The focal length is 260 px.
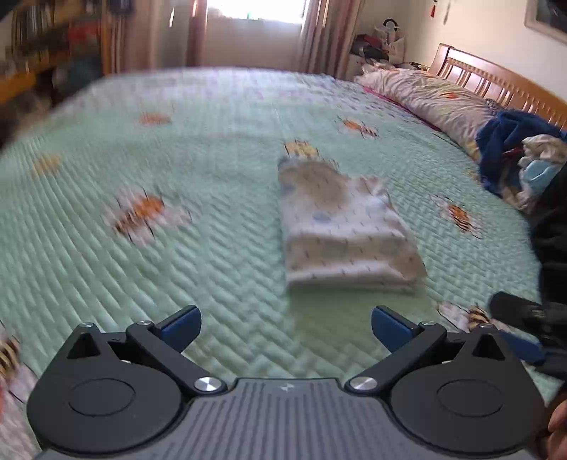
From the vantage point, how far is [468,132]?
787 mm

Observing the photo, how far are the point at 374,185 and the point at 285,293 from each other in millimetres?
256

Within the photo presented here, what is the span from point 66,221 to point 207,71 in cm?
123.2

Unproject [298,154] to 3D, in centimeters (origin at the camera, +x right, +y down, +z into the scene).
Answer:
(2.3, -18.5, 52.1)

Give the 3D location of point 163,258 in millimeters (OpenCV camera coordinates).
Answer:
(-143, 17, 284)

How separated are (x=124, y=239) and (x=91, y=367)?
28.4 centimetres

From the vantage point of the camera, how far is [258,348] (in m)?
0.231

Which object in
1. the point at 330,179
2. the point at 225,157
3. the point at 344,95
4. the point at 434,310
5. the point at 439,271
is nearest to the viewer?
the point at 434,310

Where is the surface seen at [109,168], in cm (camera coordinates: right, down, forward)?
(-33.2, -14.3, 40.1)

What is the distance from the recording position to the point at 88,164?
40.5 cm

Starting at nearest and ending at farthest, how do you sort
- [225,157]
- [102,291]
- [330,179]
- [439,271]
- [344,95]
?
[102,291]
[439,271]
[330,179]
[225,157]
[344,95]

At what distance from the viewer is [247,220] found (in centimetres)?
35.1

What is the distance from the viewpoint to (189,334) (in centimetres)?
12.1

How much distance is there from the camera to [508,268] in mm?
377

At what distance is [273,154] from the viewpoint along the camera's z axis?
50.4 centimetres

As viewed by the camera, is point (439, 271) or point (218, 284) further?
point (439, 271)

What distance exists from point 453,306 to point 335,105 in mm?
855

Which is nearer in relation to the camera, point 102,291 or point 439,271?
point 102,291

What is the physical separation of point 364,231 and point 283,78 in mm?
1179

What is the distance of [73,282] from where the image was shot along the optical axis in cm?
23.4

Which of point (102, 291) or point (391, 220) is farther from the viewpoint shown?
point (391, 220)

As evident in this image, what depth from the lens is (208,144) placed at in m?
0.501

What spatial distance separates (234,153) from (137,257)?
0.293 metres
